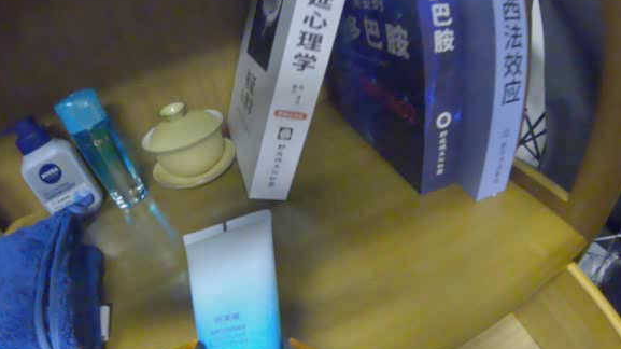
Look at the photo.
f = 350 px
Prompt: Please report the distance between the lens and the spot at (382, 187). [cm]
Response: Approx. 29.3 cm

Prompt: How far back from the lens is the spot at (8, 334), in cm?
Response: Approx. 13.2 cm

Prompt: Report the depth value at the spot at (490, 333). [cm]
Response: Approx. 26.9 cm

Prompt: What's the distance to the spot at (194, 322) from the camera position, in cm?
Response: Approx. 20.1 cm

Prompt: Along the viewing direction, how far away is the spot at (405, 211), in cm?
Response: Approx. 26.6 cm

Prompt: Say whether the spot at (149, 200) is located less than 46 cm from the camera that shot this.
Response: Yes

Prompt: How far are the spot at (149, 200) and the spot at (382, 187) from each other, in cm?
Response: Approx. 22.3 cm

